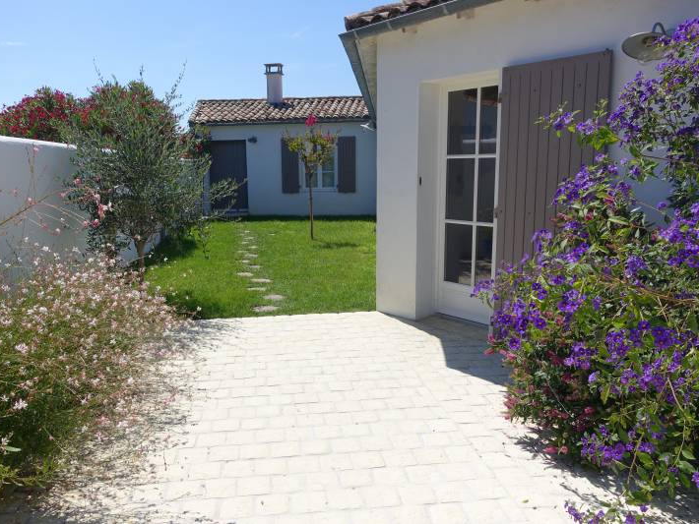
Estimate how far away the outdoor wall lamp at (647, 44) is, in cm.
370.7
